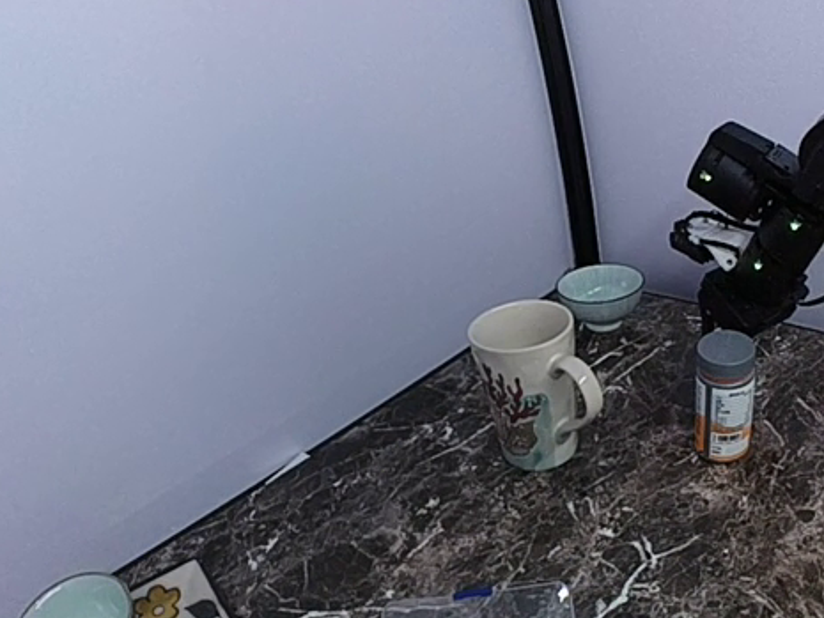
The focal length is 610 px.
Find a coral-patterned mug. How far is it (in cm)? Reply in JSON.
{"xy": [528, 365], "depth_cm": 48.4}
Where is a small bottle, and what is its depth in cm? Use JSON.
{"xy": [725, 353], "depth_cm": 44.8}
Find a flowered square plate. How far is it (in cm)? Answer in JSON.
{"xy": [174, 601], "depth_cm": 48.2}
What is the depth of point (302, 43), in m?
0.584
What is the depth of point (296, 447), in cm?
68.6
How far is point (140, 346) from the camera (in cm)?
54.7
